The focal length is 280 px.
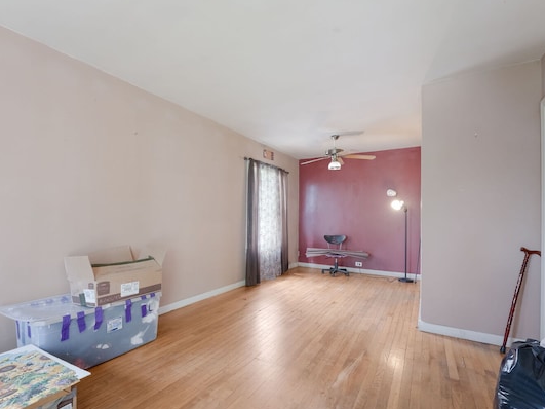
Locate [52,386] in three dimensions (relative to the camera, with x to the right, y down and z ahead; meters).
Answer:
(-1.22, 1.01, 1.49)

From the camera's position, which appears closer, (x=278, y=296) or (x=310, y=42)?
(x=310, y=42)

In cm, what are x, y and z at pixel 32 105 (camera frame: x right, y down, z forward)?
(-198, -81, 224)

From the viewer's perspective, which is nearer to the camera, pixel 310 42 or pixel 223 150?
pixel 310 42

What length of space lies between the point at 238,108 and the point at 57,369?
10.5 feet

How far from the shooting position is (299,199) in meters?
6.87

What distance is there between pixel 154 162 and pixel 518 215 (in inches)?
147

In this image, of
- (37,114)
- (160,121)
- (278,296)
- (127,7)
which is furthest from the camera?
(278,296)

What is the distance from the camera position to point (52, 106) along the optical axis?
236 cm

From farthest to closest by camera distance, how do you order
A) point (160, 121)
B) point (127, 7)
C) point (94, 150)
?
point (160, 121)
point (94, 150)
point (127, 7)

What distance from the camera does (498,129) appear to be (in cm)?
276

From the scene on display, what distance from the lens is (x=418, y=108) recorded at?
12.3ft

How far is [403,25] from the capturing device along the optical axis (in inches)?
84.0

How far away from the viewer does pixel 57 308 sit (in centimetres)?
214

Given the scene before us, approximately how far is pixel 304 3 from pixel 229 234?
331 cm

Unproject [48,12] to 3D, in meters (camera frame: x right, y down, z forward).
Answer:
(-1.61, -1.37, 1.97)

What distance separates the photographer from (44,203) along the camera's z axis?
2.28m

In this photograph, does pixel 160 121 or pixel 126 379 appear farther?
pixel 160 121

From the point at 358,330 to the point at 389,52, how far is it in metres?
2.71

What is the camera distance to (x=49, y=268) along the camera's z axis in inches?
90.5

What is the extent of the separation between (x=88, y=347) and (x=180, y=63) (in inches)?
101

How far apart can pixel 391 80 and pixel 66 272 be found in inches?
142

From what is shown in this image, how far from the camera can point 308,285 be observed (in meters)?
4.98
